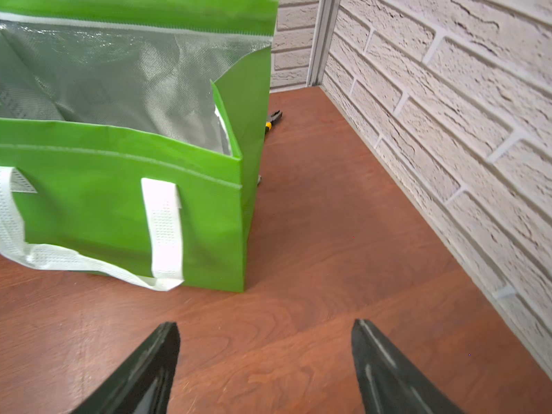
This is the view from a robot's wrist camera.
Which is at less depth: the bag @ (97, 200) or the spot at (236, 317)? the bag @ (97, 200)
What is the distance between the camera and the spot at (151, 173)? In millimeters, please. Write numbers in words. one hundred seventy-nine millimetres
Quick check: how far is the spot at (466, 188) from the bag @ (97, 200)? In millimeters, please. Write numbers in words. four hundred seventy-four millimetres
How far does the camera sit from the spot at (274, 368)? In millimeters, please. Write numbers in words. two hundred seventy-five millimetres
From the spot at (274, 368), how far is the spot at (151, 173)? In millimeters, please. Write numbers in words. two hundred forty-four millimetres
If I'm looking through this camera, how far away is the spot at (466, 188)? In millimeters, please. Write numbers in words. three hundred sixty millimetres
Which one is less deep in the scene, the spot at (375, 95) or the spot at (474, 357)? the spot at (474, 357)
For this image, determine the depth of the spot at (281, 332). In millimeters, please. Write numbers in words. two hundred ninety-six millimetres
